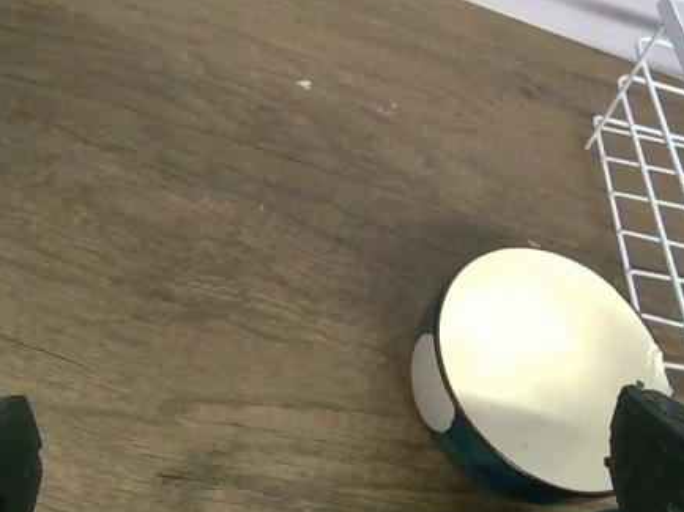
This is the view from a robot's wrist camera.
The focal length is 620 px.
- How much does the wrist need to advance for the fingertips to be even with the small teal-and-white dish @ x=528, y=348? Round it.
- 19 centimetres
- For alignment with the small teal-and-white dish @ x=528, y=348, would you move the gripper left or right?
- right
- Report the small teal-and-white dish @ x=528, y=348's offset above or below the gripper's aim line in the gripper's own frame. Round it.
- down by 13 centimetres
